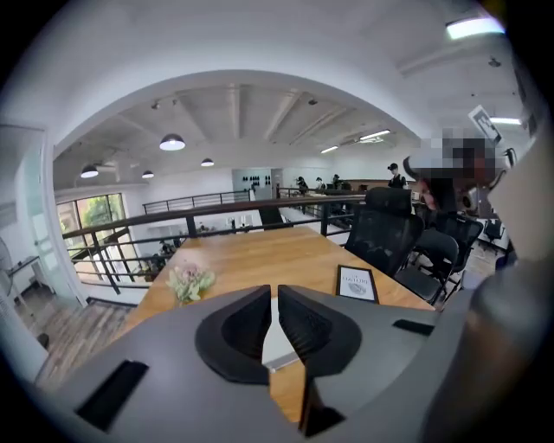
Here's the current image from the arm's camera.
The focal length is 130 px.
The spot at (175, 181) sits 5.6m from the camera.
Compared with the spot at (338, 123), the spot at (208, 202) is farther from the lens by 2.5m.
The spot at (192, 186) has a depth from the camera of 6.0m.
By my estimate, the spot at (217, 118) is 3.7m from the camera.
Looking through the camera, the spot at (287, 120) is about 4.3m away.
The distance from the camera to the spot at (248, 118) comes out to 4.2m.
The 3D distance between the spot at (175, 181) and the spot at (287, 120) comes to 6.1m.
From the spot at (217, 118) to the spot at (208, 202) it is 4.1m.
